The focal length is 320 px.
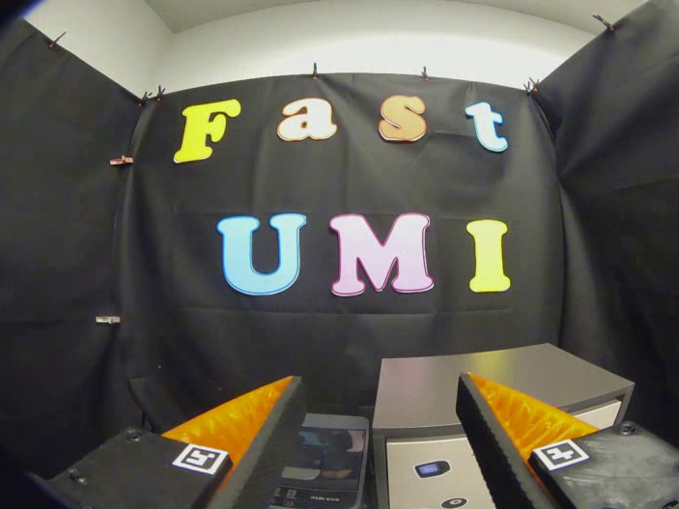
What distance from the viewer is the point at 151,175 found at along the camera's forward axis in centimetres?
111.5

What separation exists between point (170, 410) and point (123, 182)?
108.2 centimetres

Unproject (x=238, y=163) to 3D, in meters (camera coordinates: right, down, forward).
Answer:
(-0.382, -0.379, 1.086)

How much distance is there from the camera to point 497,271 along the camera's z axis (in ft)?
3.166

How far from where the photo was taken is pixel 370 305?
38.44 inches

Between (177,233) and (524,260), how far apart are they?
1251mm

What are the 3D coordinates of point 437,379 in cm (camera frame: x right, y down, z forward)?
(15.9, 24.4, 48.0)

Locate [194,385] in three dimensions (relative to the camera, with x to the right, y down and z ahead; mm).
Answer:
(-551, 544, 987)

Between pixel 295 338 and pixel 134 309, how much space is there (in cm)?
67.5

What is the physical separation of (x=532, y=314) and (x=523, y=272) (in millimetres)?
175

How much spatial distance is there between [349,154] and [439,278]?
581 mm

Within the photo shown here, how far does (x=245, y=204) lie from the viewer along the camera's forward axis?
3.472ft

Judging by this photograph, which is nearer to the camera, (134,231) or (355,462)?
(355,462)

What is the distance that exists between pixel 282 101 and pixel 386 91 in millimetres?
418

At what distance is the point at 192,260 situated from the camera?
1.044 metres

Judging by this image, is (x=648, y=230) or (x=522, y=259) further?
(x=522, y=259)

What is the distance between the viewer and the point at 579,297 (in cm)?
87.4

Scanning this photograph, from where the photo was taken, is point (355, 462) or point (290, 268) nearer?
point (355, 462)

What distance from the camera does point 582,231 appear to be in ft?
2.942

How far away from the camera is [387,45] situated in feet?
3.805

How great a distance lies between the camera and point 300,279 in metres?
1.003
